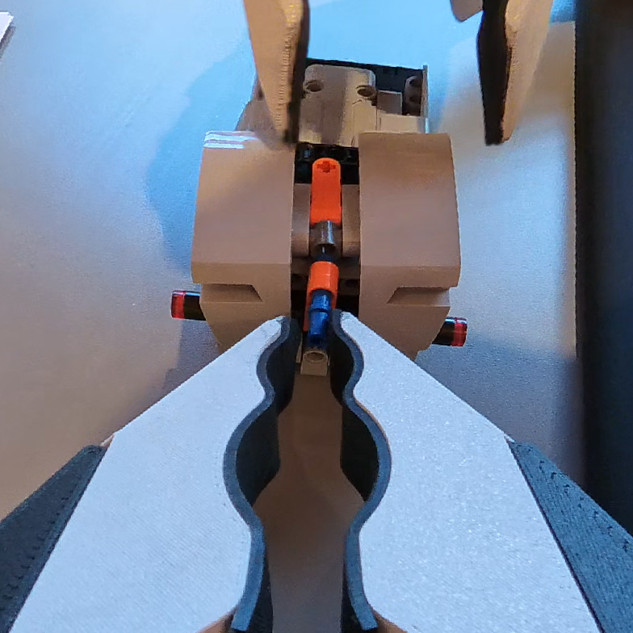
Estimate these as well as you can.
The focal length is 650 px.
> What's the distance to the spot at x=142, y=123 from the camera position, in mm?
About 262 mm
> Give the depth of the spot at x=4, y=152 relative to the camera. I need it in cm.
About 24.7 cm
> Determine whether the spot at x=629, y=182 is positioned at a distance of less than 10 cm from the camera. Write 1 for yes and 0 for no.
0
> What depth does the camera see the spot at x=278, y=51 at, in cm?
About 16.2 cm
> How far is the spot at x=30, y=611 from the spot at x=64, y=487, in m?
About 0.020 m
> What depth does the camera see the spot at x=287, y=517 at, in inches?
About 6.6 in
